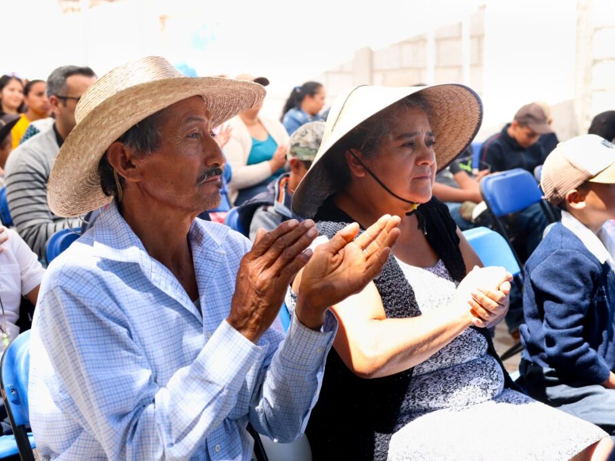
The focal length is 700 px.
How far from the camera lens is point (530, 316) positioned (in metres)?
2.53

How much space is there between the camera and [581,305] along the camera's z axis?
2.40 m

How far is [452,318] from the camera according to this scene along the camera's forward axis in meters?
1.84

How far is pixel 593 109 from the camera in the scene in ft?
32.3

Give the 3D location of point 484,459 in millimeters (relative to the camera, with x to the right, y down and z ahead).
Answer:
(468, 606, 1850)

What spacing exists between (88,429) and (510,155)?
19.6 ft

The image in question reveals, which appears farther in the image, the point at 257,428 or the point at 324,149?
the point at 324,149

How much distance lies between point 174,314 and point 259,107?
4450mm

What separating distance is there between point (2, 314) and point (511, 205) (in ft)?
11.4

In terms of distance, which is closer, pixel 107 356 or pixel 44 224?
pixel 107 356

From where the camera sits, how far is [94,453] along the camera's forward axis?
60.3 inches

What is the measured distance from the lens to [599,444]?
1.96 metres

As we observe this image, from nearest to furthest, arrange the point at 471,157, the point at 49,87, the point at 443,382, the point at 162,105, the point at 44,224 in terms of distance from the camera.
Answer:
1. the point at 162,105
2. the point at 443,382
3. the point at 44,224
4. the point at 49,87
5. the point at 471,157

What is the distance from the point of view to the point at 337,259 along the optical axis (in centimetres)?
152

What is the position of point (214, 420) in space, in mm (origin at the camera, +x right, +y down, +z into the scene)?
(-190, 390, 1430)

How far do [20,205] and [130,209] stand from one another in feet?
7.88

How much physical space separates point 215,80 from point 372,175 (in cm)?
68

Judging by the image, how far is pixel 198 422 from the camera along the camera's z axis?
1423 millimetres

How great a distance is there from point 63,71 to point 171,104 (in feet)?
9.84

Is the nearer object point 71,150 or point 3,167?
point 71,150

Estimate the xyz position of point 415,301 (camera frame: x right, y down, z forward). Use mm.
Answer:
(318, 209, 2071)

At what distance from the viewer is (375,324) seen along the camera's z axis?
1.88 metres

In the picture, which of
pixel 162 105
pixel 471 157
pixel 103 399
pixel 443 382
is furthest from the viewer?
pixel 471 157
